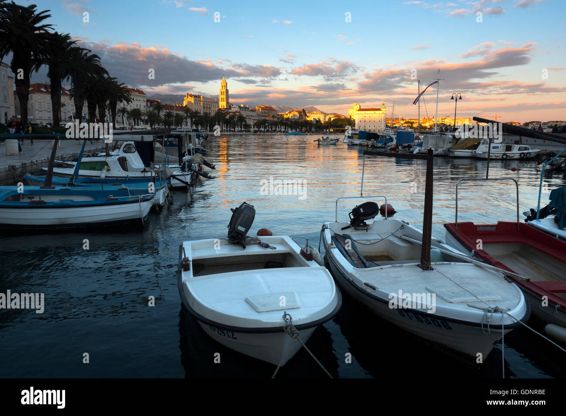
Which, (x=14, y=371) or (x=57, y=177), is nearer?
(x=14, y=371)

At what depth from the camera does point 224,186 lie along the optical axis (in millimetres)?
26270

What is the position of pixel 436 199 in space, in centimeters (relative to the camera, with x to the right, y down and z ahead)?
(856, -47, 2196)

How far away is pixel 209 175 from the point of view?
1152 inches

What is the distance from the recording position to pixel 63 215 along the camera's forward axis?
1391cm

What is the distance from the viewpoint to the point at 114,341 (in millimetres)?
7027

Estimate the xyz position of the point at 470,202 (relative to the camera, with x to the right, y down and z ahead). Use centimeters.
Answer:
(1017, -27, 2148)

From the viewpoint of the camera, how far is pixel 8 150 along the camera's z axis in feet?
90.4

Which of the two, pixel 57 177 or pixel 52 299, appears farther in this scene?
pixel 57 177

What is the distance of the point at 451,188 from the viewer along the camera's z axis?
26.1m

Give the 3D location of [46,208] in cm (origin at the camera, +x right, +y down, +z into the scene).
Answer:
(-819, 1, 1372)

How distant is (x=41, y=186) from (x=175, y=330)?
1166 centimetres

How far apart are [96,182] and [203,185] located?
8.68 m

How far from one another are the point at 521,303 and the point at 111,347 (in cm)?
677

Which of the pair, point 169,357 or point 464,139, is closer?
point 169,357

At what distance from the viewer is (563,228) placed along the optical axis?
10.2 m

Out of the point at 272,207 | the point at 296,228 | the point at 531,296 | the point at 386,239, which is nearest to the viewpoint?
the point at 531,296

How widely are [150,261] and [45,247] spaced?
148 inches

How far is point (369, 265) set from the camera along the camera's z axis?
359 inches

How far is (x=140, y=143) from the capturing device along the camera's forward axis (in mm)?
24682

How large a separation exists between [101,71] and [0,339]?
5290 centimetres

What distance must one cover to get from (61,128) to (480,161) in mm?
52351

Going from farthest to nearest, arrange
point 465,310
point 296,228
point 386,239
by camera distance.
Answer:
point 296,228 > point 386,239 > point 465,310
